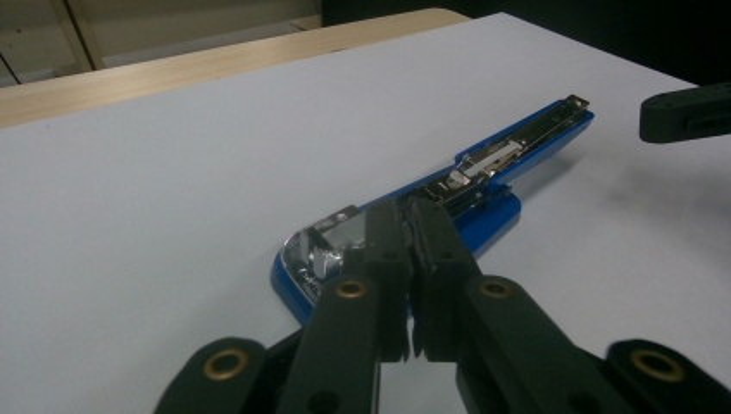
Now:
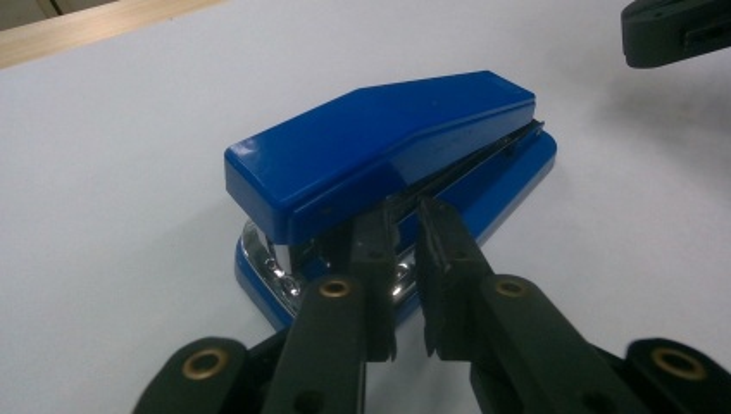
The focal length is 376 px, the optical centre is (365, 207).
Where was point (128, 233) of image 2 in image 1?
[186, 247]
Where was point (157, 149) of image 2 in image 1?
[206, 183]
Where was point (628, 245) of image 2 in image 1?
[571, 285]
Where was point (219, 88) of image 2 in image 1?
[256, 139]
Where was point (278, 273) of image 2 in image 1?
[309, 279]
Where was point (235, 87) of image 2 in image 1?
[269, 139]
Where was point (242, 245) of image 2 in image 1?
[281, 258]
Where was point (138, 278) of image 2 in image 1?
[195, 282]
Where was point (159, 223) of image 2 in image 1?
[210, 241]
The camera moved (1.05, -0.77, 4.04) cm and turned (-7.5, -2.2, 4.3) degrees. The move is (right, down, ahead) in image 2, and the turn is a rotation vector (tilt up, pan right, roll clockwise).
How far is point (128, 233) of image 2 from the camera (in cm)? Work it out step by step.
Match in image 1: (186, 247)
Lens distortion: small
Corrected for the turn = (186, 247) rotated by (7.5, 2.2, -4.3) degrees = (206, 210)
Disparity in x = 206 - 128 = 78 px
Pixels from centre = 206 - 365 = -159 px
Depth = (focal length × move right - pixels from centre × move ahead) / disparity = (376 × 1.05 - (-159) × 4.04) / 78 = (394.8 - (-642.36)) / 78 = 1037.16 / 78 = 13.3 cm
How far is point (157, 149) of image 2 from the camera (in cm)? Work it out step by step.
Match in image 1: (206, 183)
Lens distortion: small
Corrected for the turn = (206, 183) rotated by (7.5, 2.2, -4.3) degrees = (217, 145)
Disparity in x = 217 - 157 = 60 px
Pixels from centre = 217 - 365 = -148 px
Depth = (focal length × move right - pixels from centre × move ahead) / disparity = (376 × 1.05 - (-148) × 4.04) / 60 = (394.8 - (-597.92)) / 60 = 992.72 / 60 = 16.5 cm
